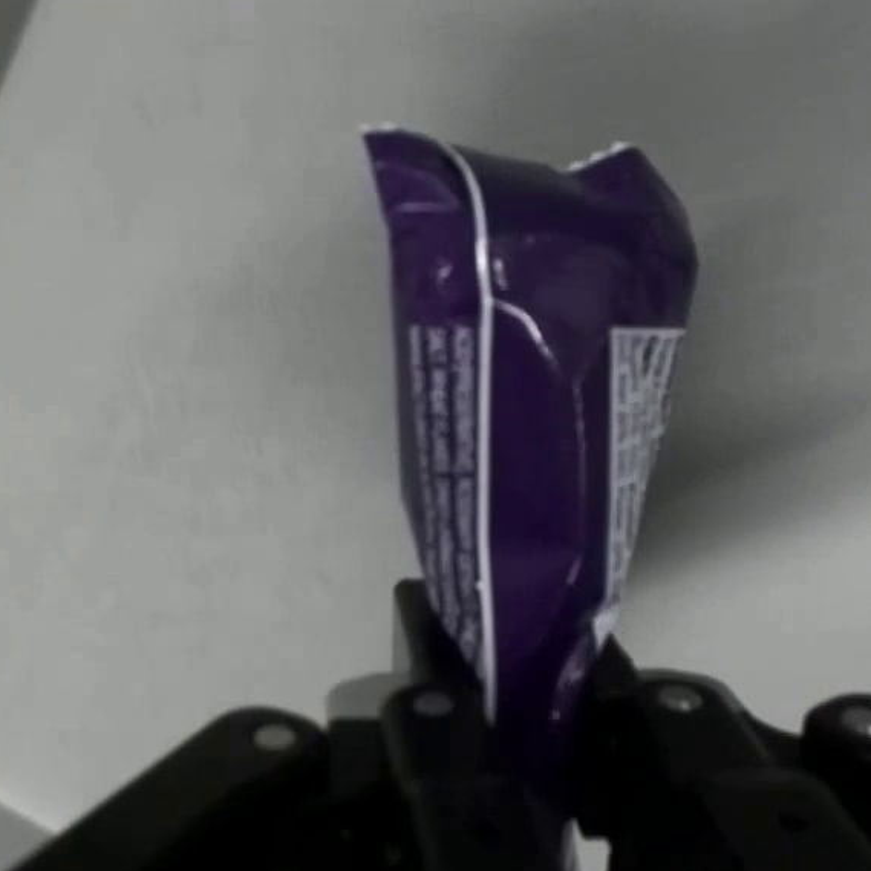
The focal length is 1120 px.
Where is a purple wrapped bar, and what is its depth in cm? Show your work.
Position in the image: (544, 394)
Edge pixels: (400, 464), (660, 436)
Size in the image = √((660 − 400)² + (464 − 436)²) = 262 px
Physical size ≈ 3.1 cm
Distance = focal length × physical size ÷ size in the image = 1120 × 3.1 ÷ 262 = 13.3 cm
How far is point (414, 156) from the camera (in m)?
0.123
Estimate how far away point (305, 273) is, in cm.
19.0
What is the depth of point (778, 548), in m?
0.196
